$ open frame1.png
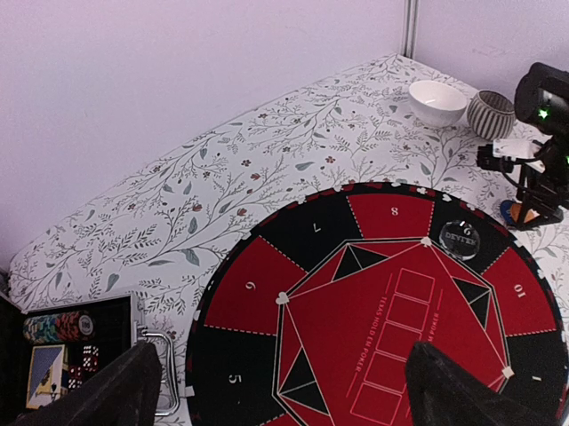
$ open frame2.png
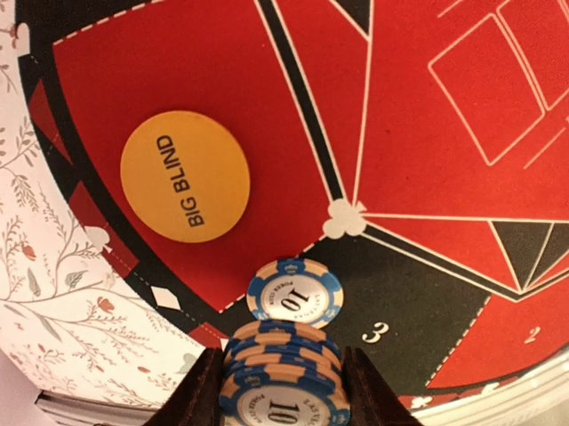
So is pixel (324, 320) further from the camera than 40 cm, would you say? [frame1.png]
No

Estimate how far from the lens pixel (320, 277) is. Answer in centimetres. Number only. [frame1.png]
36

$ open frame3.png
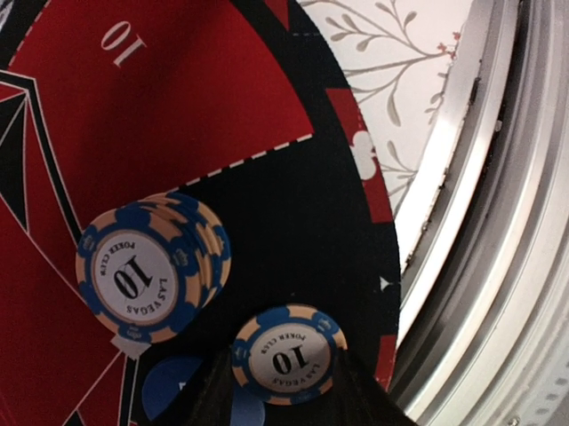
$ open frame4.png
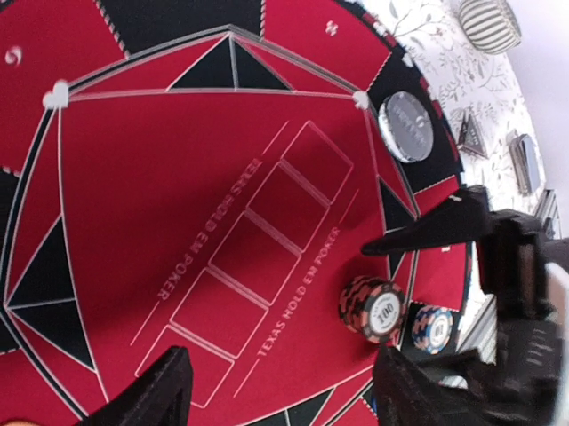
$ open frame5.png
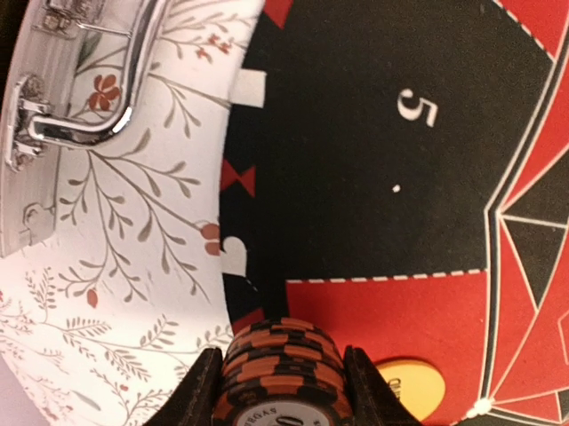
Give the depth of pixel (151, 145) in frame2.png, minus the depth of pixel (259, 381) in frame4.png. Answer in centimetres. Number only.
-7

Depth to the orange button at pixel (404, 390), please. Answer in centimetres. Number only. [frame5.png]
11

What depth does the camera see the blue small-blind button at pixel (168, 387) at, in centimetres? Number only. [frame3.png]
10

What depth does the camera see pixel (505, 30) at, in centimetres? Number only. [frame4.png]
28

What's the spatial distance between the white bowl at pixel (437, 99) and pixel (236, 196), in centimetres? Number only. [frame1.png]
44

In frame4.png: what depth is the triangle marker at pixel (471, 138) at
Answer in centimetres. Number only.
28

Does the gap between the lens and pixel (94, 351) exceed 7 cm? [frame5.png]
Yes

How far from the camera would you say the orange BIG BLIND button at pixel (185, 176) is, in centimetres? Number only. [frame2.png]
10

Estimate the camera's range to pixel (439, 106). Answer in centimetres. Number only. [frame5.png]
9

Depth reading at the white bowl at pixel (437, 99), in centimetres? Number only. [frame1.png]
53

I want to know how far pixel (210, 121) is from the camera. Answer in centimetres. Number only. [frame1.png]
58

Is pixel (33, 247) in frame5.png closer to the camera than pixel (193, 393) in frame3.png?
No

